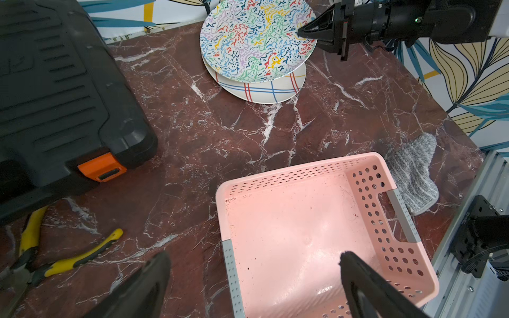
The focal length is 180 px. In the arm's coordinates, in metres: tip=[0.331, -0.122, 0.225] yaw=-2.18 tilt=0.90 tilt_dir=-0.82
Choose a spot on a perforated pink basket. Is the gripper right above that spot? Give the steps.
Perforated pink basket: at (297, 214)
Spot straight below the gripper: (226, 249)
Gap right in the image ≈ 0.137 m
Gap up in the image ≈ 0.050 m
Image right, in the arm's axes = (cos(yaw), sin(yaw)) = (cos(-2.18), sin(-2.18)) = (-0.572, -0.820)
Image up, in the arm's axes = (-sin(yaw), cos(yaw)) = (0.820, -0.572)
Move = gap right × image right + gap up × image up = 0.137 × (-0.572, -0.820) + 0.050 × (0.820, -0.572) = (-0.037, -0.141) m
New position = tip + move = (0.331, -0.122) + (-0.037, -0.141) = (0.294, -0.263) m
Distance to move = √((-0.037)² + (-0.141)²) = 0.146 m
Lined up (within 0.02 m)? 0.146 ≥ 0.02, so no
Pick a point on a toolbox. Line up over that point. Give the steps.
Toolbox: at (77, 133)
Spot straight below the gripper: (226, 249)
Gap right in the image ≈ -0.187 m
Gap up in the image ≈ 0.121 m
Image right, in the arm's axes = (cos(yaw), sin(yaw)) = (cos(-2.18), sin(-2.18)) = (-0.572, -0.820)
Image up, in the arm's axes = (-sin(yaw), cos(yaw)) = (0.820, -0.572)
Move = gap right × image right + gap up × image up = -0.187 × (-0.572, -0.820) + 0.121 × (0.820, -0.572) = (0.206, 0.084) m
New position = tip + move = (0.331, -0.122) + (0.206, 0.084) = (0.537, -0.038) m
Distance to move = √(0.206² + 0.084²) = 0.222 m
Lined up to begin with (within 0.02 m)? 0.222 ≥ 0.02, so no
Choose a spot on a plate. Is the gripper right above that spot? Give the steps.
Plate: at (253, 49)
Spot straight below the gripper: (226, 249)
Gap right in the image ≈ 0.039 m
Gap up in the image ≈ 0.360 m
Image right, in the arm's axes = (cos(yaw), sin(yaw)) = (cos(-2.18), sin(-2.18)) = (-0.572, -0.820)
Image up, in the arm's axes = (-sin(yaw), cos(yaw)) = (0.820, -0.572)
Move = gap right × image right + gap up × image up = 0.039 × (-0.572, -0.820) + 0.360 × (0.820, -0.572) = (0.273, -0.238) m
New position = tip + move = (0.331, -0.122) + (0.273, -0.238) = (0.604, -0.360) m
Distance to move = √(0.273² + (-0.238)²) = 0.362 m
Lined up (within 0.02 m)? 0.362 ≥ 0.02, so no
